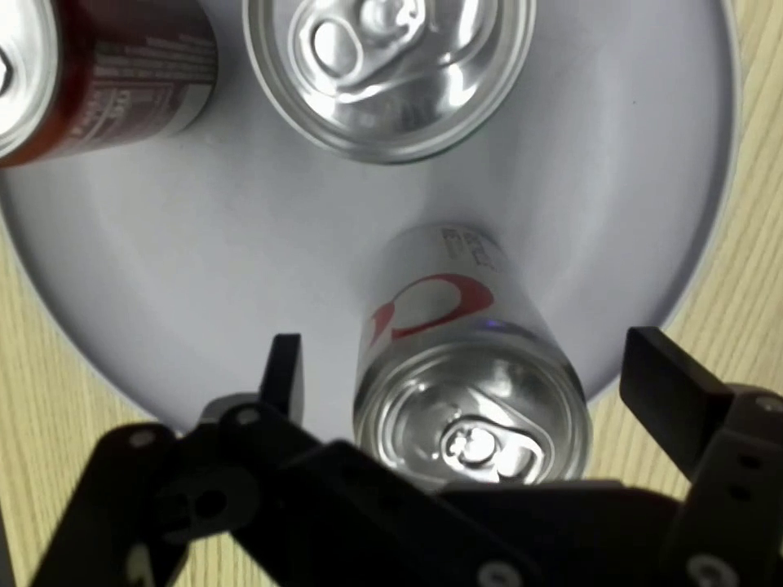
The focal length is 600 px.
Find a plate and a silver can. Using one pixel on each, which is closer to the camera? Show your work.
Plate: pixel (199, 235), depth: about 23.6 cm
Silver can: pixel (387, 74), depth: about 11.4 cm
Compare the depths: 11.4 < 23.6
Closer to the camera: silver can
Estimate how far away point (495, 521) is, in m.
0.086
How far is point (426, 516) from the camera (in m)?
0.079
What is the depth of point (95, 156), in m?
0.229
